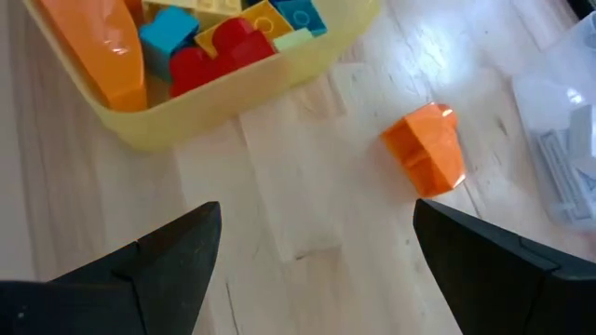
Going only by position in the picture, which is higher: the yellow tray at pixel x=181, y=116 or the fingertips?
In the picture, the yellow tray at pixel x=181, y=116 appears higher than the fingertips.

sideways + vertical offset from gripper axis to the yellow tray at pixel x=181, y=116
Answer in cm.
Move 7.0 cm to the left and 2.4 cm up.

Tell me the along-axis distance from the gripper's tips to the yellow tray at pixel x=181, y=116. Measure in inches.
Approximately 2.3 in.

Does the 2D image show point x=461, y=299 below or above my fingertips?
Point x=461, y=299 appears below the fingertips in the 2D image.

